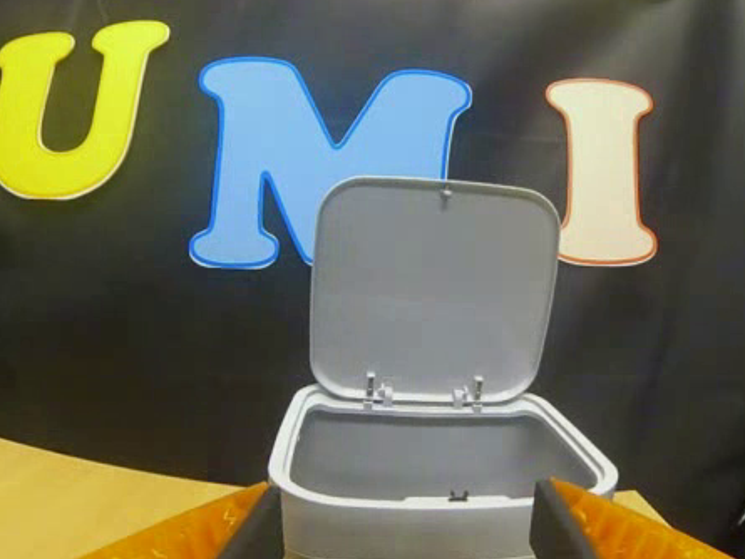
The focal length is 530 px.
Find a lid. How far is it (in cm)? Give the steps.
Location: (432, 273)
Edges: (311, 281), (551, 303)
Size in pixels = √((551 − 311)² + (303 − 281)²) = 241 px
True size ≈ 20.0 cm
Depth = focal length × true size ÷ size in pixels = 530 × 20.0 ÷ 241 = 44.0 cm
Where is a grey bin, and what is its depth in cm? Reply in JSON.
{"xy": [417, 444], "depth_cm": 44.4}
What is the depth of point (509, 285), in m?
0.433
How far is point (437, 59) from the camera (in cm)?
67.6
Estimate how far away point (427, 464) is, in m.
0.449
